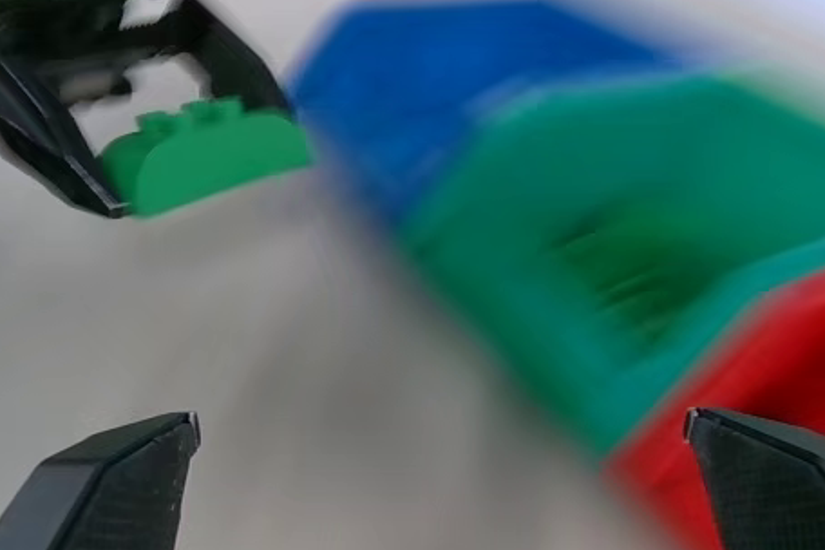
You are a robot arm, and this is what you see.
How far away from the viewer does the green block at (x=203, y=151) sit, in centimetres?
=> Around 21.2 centimetres.
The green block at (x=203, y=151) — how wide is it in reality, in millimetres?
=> Looks like 27 millimetres.
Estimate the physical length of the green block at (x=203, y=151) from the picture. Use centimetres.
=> Somewhere around 5.9 centimetres.
